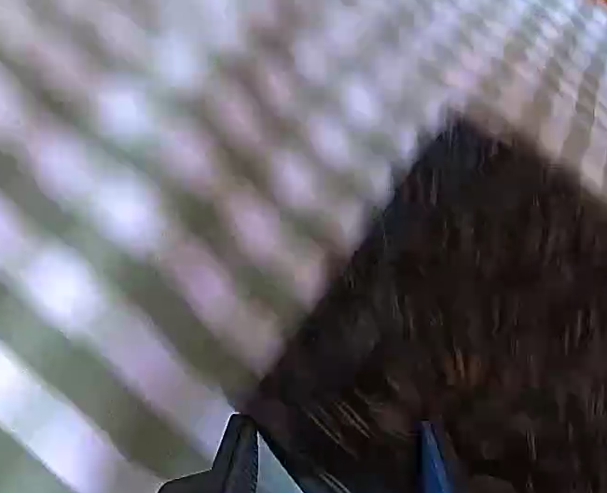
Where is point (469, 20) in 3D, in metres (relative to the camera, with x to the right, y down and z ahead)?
(0.101, -0.142, 0.327)

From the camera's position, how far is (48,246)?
15.4cm

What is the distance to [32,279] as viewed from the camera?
14.7cm

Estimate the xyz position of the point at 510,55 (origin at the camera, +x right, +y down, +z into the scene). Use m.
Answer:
(0.125, -0.119, 0.324)

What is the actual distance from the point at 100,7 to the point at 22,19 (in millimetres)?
34

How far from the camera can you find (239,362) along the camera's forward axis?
0.159 meters

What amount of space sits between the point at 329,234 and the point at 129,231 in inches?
2.66

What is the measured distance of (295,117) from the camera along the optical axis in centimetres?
22.1

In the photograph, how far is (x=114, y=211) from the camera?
169mm

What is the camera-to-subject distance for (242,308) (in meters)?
0.169

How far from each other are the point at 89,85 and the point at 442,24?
0.208 m

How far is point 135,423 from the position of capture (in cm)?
13.9

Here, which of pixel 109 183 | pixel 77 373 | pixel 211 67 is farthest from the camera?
pixel 211 67

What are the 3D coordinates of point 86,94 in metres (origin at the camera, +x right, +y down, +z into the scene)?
(-0.076, -0.054, 0.187)

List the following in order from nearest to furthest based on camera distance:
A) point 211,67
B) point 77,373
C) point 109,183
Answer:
point 77,373 < point 109,183 < point 211,67

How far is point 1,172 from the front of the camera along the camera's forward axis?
0.518 ft

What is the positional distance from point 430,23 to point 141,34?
168 millimetres

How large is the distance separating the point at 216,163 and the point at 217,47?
62 mm

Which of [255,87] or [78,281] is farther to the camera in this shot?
[255,87]

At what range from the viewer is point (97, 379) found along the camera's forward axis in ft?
0.461

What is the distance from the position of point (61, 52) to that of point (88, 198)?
0.220 ft

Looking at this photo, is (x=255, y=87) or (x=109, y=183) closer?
(x=109, y=183)
